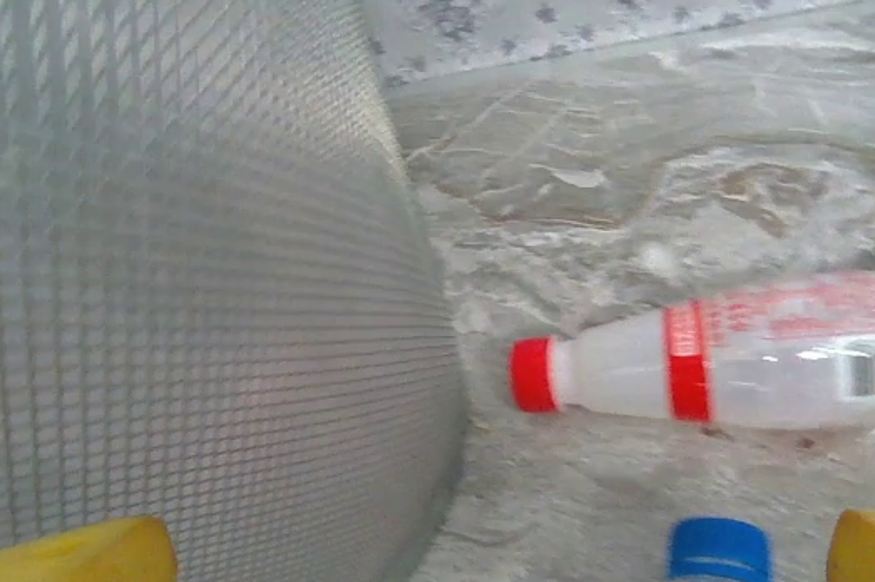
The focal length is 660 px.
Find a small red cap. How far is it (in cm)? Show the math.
Location: (531, 367)
Edge pixels: (528, 340), (535, 411)
Apparent span = √((535 - 528)² + (411 - 340)²) = 71 px
Physical span ≈ 2.8 cm
Depth = focal length · physical span / apparent span = 660 · 2.8 / 71 = 26.0 cm
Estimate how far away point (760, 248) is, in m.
0.304
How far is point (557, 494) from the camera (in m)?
0.253
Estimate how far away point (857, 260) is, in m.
0.291
